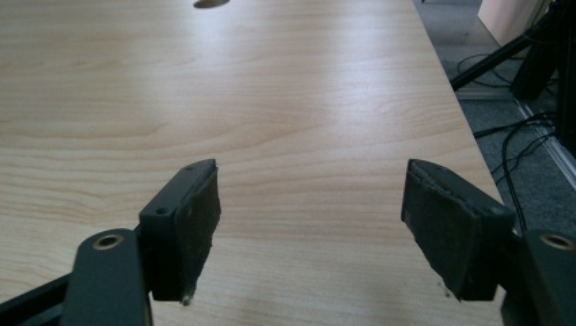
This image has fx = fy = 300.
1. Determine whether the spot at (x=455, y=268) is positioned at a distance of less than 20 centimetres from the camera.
yep
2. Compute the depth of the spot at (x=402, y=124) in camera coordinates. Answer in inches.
It's roughly 7 inches from the lens.
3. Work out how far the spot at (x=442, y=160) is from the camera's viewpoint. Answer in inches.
Close to 6 inches.
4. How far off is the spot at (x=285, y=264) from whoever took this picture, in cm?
The camera is 13 centimetres from the spot at (x=285, y=264).
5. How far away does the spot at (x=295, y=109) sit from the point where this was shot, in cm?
It's roughly 21 centimetres from the lens.
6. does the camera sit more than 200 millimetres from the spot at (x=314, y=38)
yep
